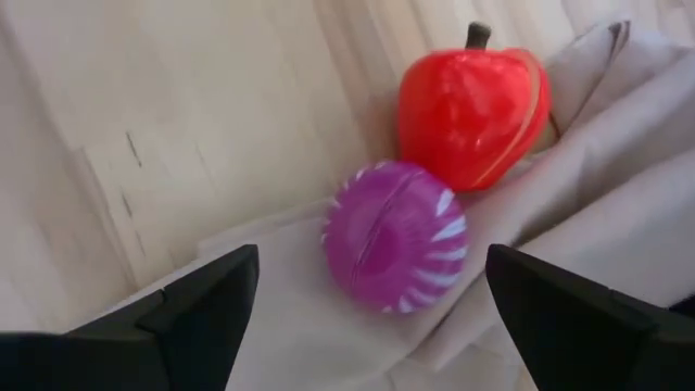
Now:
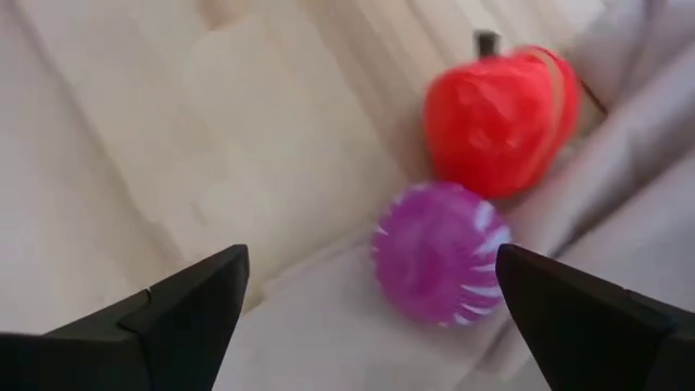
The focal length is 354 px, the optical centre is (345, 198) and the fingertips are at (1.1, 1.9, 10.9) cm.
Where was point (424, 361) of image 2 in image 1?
[358, 345]
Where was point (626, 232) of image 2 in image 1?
[565, 245]
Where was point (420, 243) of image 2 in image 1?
[375, 222]
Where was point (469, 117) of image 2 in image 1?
[446, 103]
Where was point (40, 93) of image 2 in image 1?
out of view
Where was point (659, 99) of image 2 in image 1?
[614, 127]
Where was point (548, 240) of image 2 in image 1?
[497, 241]
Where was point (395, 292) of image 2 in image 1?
[342, 270]
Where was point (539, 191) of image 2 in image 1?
[494, 194]
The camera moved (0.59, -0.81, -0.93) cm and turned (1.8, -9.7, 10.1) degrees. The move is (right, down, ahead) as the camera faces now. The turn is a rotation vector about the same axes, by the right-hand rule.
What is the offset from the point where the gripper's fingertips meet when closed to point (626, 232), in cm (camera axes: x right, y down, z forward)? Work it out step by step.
In image 1: (565, 245)
Lens distortion: small
Corrected for the turn = (565, 245) rotated by (-1.8, 9.7, -10.1) degrees = (666, 213)
Parallax in x = 666 − 626 = 40 px
Pixels from centre = 666 − 345 = 321 px
Depth = (focal length × move right − pixels from centre × move ahead) ÷ parallax = (354 × 0.59 − 321 × (-0.93)) ÷ 40 = (208.86 − (-298.53)) ÷ 40 = 507.39 ÷ 40 = 12.7 cm
Right of the camera = (x − centre x) × depth ÷ focal length = (626 − 345) × 12.7 ÷ 354 = 10.1 cm
Down from the camera = (y − centre y) × depth ÷ focal length = (232 − 198) × 12.7 ÷ 354 = 1.2 cm
From the fingertips = (right, down, depth) − fingertips = (10.1, 1.2, 12.7) − (1.1, 1.9, 10.9) = (9.0, -0.7, 1.8) cm
Between the fingers? no
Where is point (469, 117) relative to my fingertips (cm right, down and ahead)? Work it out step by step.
In image 1: (446, 103)
Lens distortion: small
Corrected for the turn = (446, 103) rotated by (-1.8, 9.7, -10.1) degrees = (494, 87)
Parallax in y = 87 − 117 = -30 px
Pixels from centre = 87 − 198 = -111 px
Depth = (focal length × move down − pixels from centre × move ahead) ÷ parallax = (354 × (-0.81) − (-111) × (-0.93)) ÷ (-30) = (-286.74 − 103.23) ÷ (-30) = -389.97 ÷ (-30) = 13.0 cm
Right of the camera = (x − centre x) × depth ÷ focal length = (469 − 345) × 13.0 ÷ 354 = 4.6 cm
Down from the camera = (y − centre y) × depth ÷ focal length = (117 − 198) × 13.0 ÷ 354 = -3.0 cm
From the fingertips = (right, down, depth) − fingertips = (4.6, -3.0, 13.0) − (1.1, 1.9, 10.9) = (3.5, -4.9, 2.1) cm
Between the fingers? no
